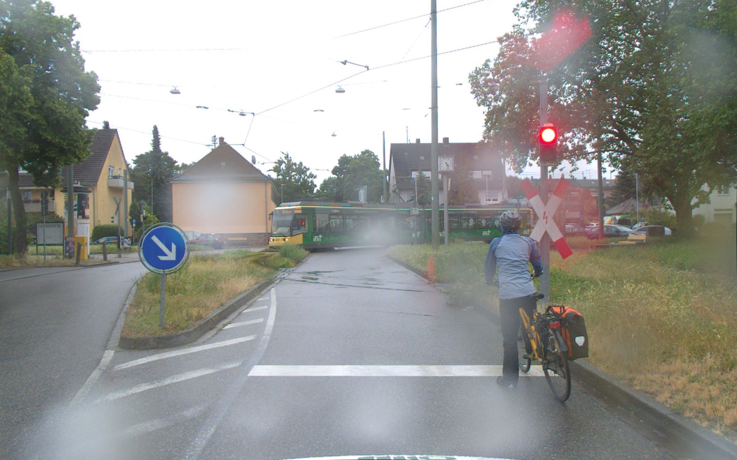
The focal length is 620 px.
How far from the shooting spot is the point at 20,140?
2603cm

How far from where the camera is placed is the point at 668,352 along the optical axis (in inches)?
259

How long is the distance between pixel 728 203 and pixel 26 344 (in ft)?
266

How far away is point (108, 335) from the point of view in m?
8.42

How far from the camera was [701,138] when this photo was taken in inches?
1058

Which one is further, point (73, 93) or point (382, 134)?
point (382, 134)

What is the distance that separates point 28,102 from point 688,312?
77.6ft

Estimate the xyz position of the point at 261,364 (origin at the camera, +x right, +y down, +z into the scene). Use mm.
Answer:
(-1576, 1837, 8606)

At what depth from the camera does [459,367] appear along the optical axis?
22.0 feet

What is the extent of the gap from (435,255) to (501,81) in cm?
1189

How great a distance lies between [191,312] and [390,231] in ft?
132

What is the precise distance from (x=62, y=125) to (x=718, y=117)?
90.7 feet

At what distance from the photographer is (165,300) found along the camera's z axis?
1066 cm

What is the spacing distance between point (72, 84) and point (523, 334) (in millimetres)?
30206

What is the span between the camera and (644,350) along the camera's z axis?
259 inches

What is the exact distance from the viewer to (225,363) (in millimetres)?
8601

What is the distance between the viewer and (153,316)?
8.78 metres

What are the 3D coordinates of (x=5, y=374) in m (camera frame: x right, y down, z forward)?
(-4.06, 1.55, 6.81)

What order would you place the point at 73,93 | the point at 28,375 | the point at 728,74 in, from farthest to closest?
the point at 73,93 → the point at 728,74 → the point at 28,375

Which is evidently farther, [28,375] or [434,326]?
[434,326]

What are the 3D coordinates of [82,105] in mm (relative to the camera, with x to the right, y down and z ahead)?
(-13914, -5507, 29537)

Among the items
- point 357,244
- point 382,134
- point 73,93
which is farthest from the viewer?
point 382,134

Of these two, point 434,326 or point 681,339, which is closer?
point 681,339
